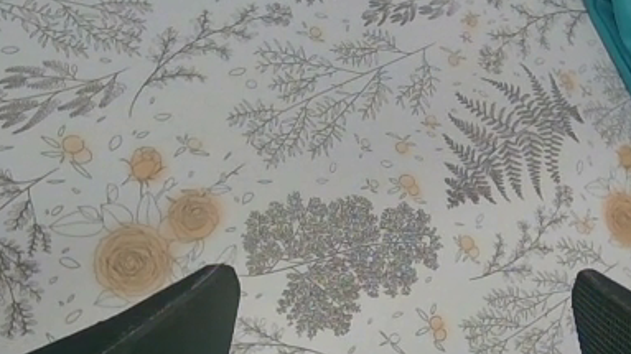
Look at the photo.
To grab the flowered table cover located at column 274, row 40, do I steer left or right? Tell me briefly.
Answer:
It's left for the flowered table cover.
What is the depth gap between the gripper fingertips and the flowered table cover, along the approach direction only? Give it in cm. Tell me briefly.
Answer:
Close to 26.8 cm.
